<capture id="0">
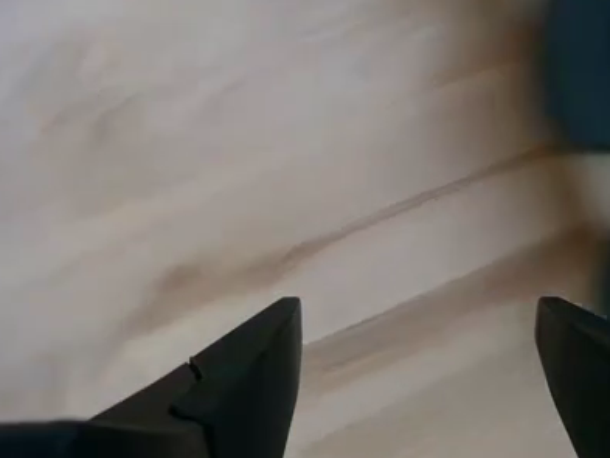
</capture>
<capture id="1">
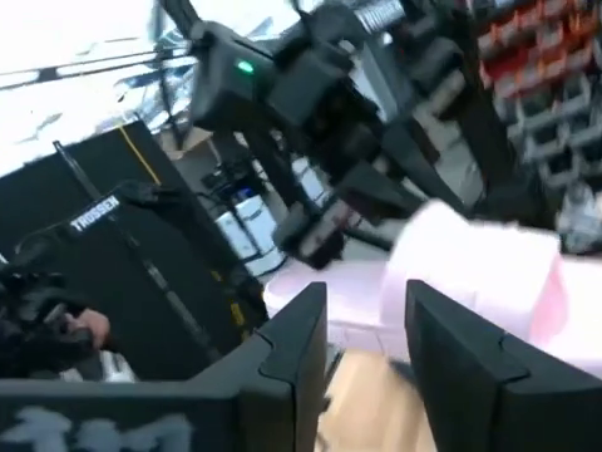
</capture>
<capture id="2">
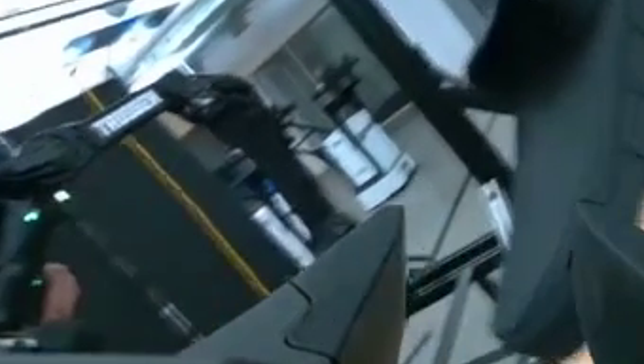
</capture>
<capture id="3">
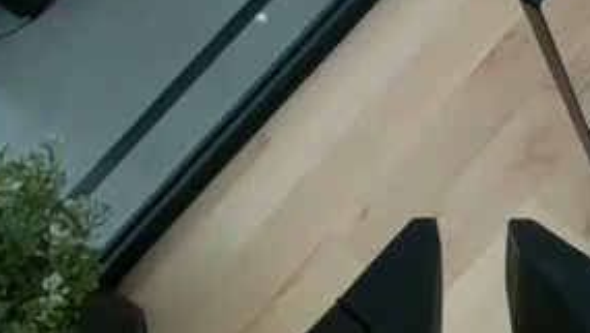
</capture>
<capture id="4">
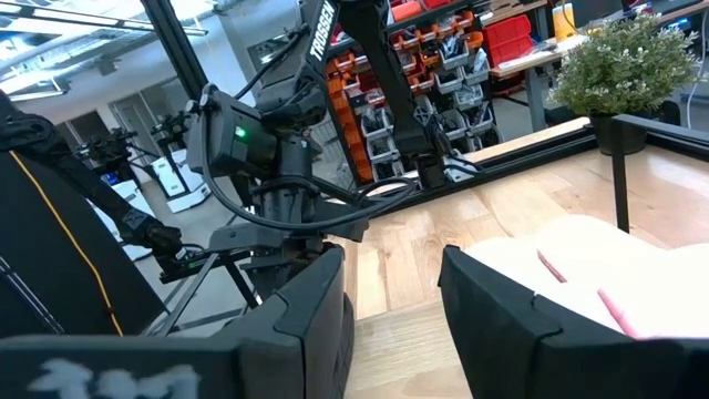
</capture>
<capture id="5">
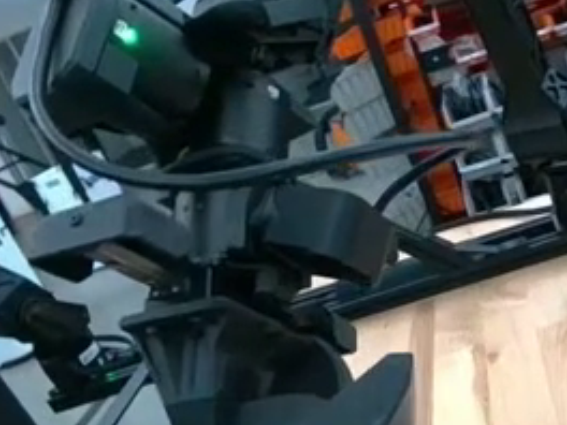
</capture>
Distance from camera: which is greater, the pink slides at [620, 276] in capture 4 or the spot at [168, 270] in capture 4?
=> Comparing the pink slides at [620, 276] in capture 4 with the spot at [168, 270] in capture 4, the object at greater depth is the spot at [168, 270] in capture 4.
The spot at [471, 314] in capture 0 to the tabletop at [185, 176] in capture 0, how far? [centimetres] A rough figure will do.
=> The segment joining the spot at [471, 314] in capture 0 and the tabletop at [185, 176] in capture 0 has a length of 15 centimeters.
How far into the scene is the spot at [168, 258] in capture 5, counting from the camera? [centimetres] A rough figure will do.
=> The estimated depth of the spot at [168, 258] in capture 5 from the camera is 29 centimeters.
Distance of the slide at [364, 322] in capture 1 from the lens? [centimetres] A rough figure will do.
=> The camera's distance to the slide at [364, 322] in capture 1 comes out to 23 centimeters.
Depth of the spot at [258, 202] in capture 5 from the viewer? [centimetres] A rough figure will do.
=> The scene depth at the spot at [258, 202] in capture 5 is 33 centimeters.
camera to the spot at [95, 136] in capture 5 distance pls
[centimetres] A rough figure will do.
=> The camera's distance to the spot at [95, 136] in capture 5 comes out to 36 centimeters.
